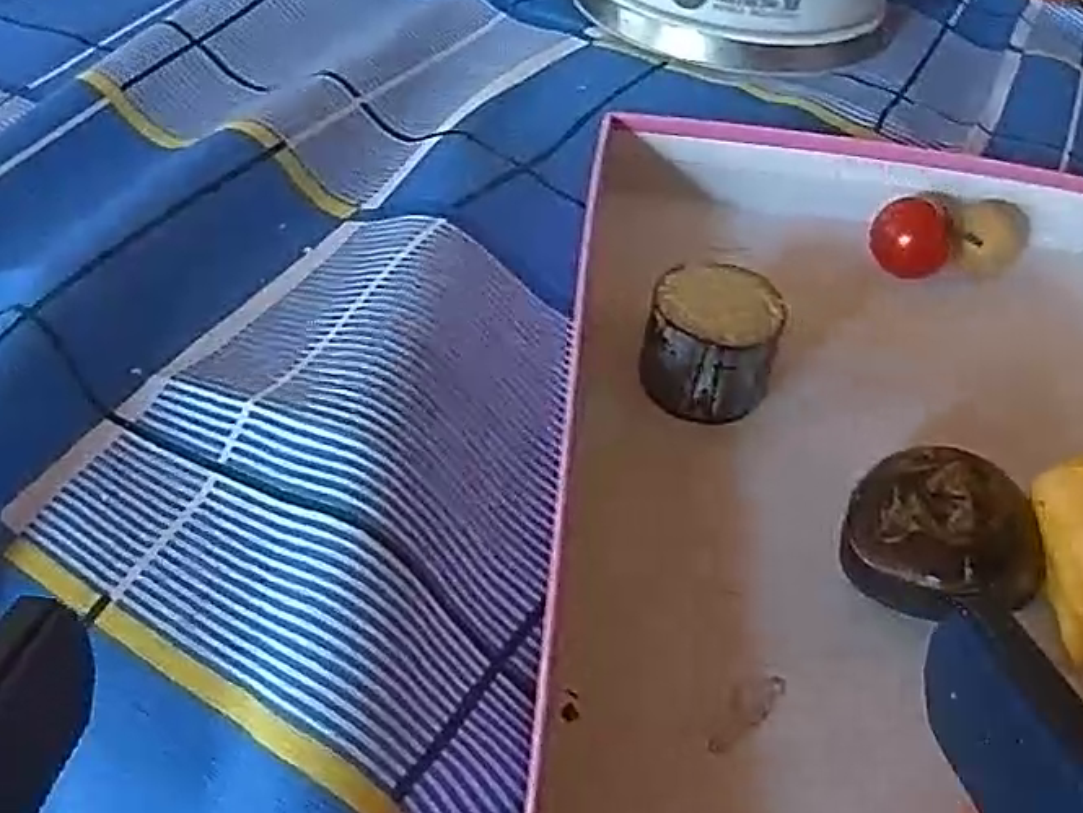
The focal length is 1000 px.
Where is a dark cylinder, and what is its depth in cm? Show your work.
Position in the image: (712, 341)
Opposite edges: (688, 420), (731, 264)
Size in pixels = √((731 − 688)² + (420 − 264)²) = 162 px
Real size ≈ 4.2 cm
Distance from the camera = focal length × real size ÷ size in pixels = 1000 × 4.2 ÷ 162 = 25.9 cm
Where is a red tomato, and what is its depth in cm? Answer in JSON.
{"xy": [911, 238], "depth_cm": 28.6}
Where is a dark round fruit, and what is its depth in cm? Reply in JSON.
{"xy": [940, 528], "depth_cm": 20.0}
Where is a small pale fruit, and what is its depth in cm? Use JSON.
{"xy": [992, 235], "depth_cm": 29.4}
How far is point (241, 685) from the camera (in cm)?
19.2
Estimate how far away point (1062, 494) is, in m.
0.203
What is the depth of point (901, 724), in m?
0.190
